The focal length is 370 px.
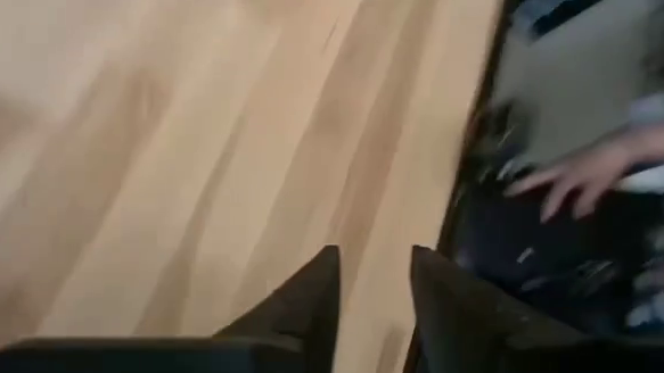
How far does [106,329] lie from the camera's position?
0.212m

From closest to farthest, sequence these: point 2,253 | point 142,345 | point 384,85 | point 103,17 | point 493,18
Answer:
point 142,345
point 2,253
point 103,17
point 384,85
point 493,18

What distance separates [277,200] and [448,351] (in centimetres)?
19.7

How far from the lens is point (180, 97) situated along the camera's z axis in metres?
0.245

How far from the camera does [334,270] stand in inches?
3.42

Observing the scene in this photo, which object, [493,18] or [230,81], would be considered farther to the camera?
[493,18]

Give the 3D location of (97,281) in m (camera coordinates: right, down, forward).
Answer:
(-0.135, 0.055, 0.213)

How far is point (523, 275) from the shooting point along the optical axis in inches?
13.13

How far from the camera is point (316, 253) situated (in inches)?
10.44

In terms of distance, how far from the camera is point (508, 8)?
0.379 metres

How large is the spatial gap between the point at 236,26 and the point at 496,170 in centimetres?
24.6

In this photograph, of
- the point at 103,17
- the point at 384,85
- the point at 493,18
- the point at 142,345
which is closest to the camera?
the point at 142,345

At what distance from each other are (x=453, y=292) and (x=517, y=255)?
0.302 metres

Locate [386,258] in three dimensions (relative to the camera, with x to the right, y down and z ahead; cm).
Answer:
(4.3, 5.6, 28.5)

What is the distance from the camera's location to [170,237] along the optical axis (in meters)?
0.231

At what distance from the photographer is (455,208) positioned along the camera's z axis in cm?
31.6

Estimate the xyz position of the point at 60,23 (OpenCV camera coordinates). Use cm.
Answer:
(-16.2, -9.7, 22.6)

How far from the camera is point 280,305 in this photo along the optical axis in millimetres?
69

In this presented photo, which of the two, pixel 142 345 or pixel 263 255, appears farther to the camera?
pixel 263 255

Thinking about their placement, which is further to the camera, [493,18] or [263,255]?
[493,18]

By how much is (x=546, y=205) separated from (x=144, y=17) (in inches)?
14.64

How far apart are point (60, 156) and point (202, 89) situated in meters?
0.091

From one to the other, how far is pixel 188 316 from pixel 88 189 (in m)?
0.096
